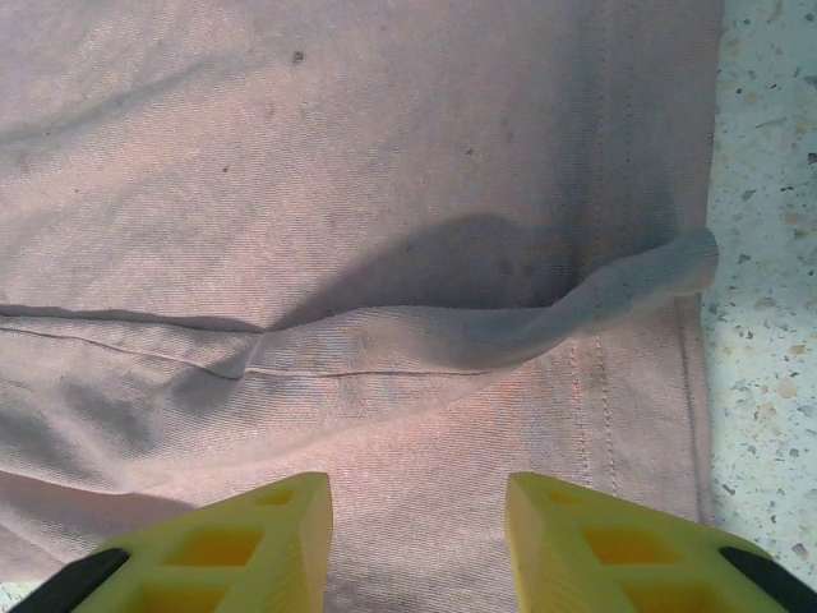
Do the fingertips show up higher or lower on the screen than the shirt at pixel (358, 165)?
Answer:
Lower.
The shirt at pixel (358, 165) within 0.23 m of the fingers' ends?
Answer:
Yes.
